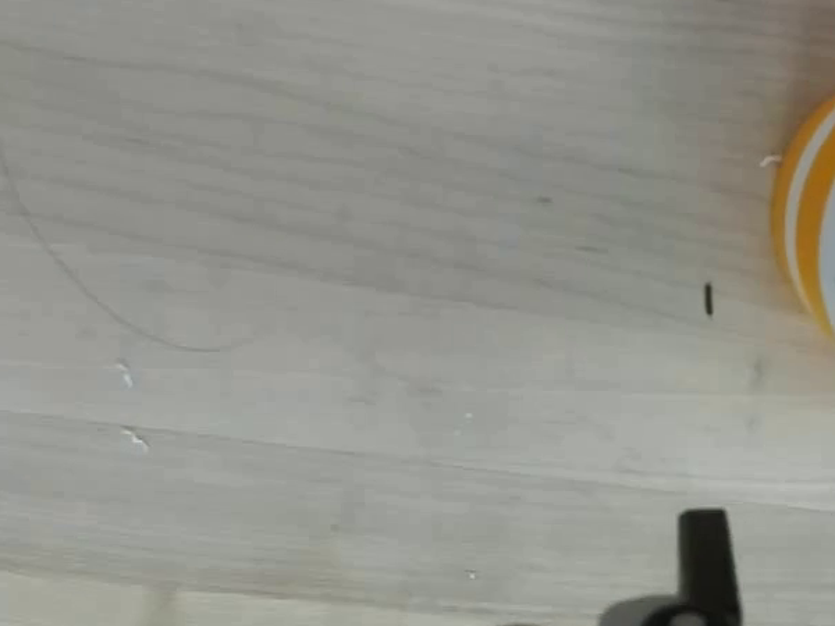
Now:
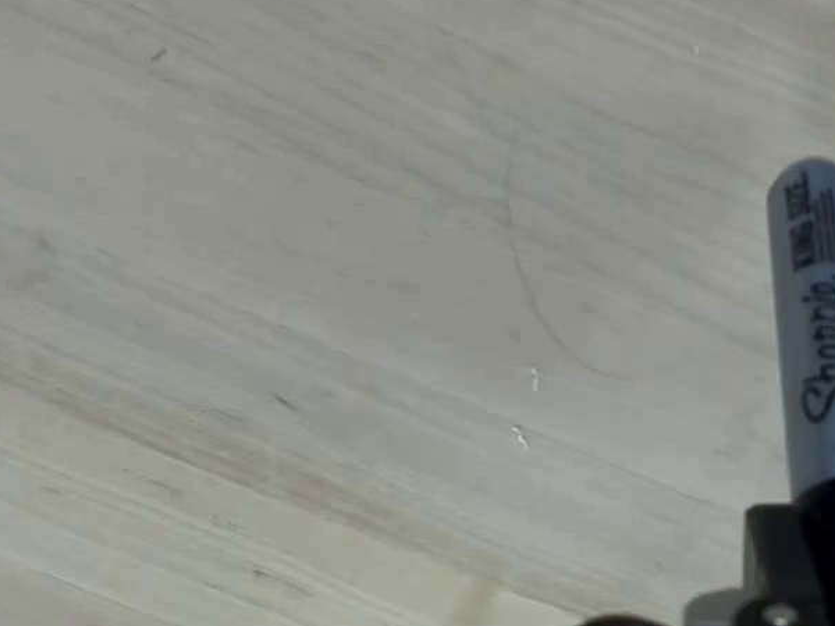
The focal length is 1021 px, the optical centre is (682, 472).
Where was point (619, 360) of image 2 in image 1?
[210, 331]
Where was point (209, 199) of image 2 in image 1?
out of view
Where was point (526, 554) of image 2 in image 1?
[192, 551]
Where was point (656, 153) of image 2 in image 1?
[159, 90]
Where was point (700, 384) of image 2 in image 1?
[307, 334]
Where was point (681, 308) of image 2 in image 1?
[254, 258]
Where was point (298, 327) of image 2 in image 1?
out of view
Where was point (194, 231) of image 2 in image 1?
out of view
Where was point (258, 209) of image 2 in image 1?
out of view
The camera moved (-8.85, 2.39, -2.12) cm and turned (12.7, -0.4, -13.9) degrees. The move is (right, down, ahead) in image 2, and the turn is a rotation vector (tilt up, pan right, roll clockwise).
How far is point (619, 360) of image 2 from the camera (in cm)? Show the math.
In image 1: (210, 331)
Lens distortion: small
With the camera's turn undone = (210, 331) rotated by (-12.7, 0.4, 13.9) degrees = (246, 450)
Shift in x = 246 - 619 = -373 px
Pixels from centre = 246 - 682 = -436 px
Depth = (focal length · move right - pixels from centre · move ahead) / shift = (1021 · (-8.85) - (-436) · (-2.12)) / (-373) = (-9035.85 - 924.32) / (-373) = -9960.17 / (-373) = 26.7 cm
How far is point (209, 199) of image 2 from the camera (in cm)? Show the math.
In image 1: out of view, so can't triangulate
Estimated depth ≈ 25.7 cm
